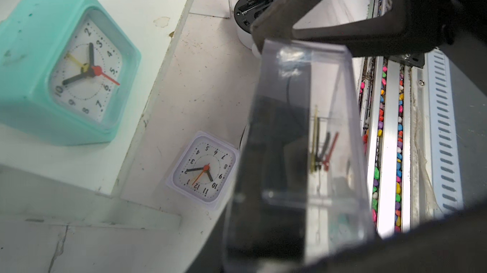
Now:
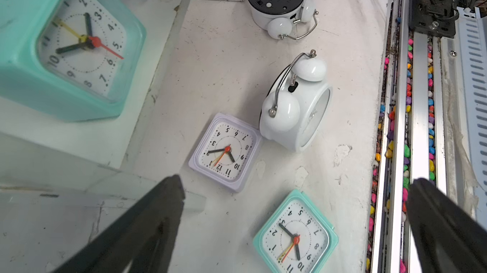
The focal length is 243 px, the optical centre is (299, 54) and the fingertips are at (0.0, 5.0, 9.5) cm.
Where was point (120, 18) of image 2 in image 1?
[119, 45]
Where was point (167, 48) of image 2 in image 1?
[160, 73]
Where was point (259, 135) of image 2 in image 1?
[239, 154]
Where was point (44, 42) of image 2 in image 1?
[53, 75]
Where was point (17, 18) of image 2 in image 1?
[31, 53]
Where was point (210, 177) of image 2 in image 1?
[187, 196]
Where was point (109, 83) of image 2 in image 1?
[104, 108]
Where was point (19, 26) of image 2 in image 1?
[34, 61]
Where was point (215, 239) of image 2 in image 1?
[188, 260]
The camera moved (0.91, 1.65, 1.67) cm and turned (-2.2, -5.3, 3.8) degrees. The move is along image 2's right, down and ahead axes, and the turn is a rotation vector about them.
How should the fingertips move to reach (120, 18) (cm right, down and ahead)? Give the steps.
Match in image 1: (119, 45)
Lens distortion: small
Without the rotation = (119, 45) rotated by (2.2, 5.3, -3.8) degrees = (151, 47)
Disparity in x = 151 - 120 = 31 px
Pixels from centre = 151 - 299 = -148 px
Depth = (focal length * move right - pixels from centre * move ahead) / disparity = (243 * 0.91 - (-148) * 1.67) / 31 = (221.13 - (-247.16)) / 31 = 468.29 / 31 = 15.1 cm
Right of the camera = (x - centre x) * depth / focal length = (120 - 299) * 15.1 / 243 = -11.1 cm
Down from the camera = (y - centre y) * depth / focal length = (18 - 54) * 15.1 / 243 = -2.2 cm
From the fingertips = (right, down, depth) - fingertips = (-11.1, -2.2, 15.1) - (0.0, 5.0, 9.5) = (-11.1, -7.2, 5.6) cm
Between the fingers? no
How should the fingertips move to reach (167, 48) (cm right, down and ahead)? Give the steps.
Match in image 1: (160, 73)
Lens distortion: small
Without the rotation = (160, 73) rotated by (2.2, 5.3, -3.8) degrees = (190, 71)
Disparity in x = 190 - 167 = 23 px
Pixels from centre = 190 - 299 = -109 px
Depth = (focal length * move right - pixels from centre * move ahead) / disparity = (243 * 0.91 - (-109) * 1.67) / 23 = (221.13 - (-182.03)) / 23 = 403.16 / 23 = 17.5 cm
Right of the camera = (x - centre x) * depth / focal length = (167 - 299) * 17.5 / 243 = -9.5 cm
Down from the camera = (y - centre y) * depth / focal length = (48 - 54) * 17.5 / 243 = -0.4 cm
From the fingertips = (right, down, depth) - fingertips = (-9.5, -0.4, 17.5) - (0.0, 5.0, 9.5) = (-9.5, -5.4, 8.0) cm
Between the fingers? no
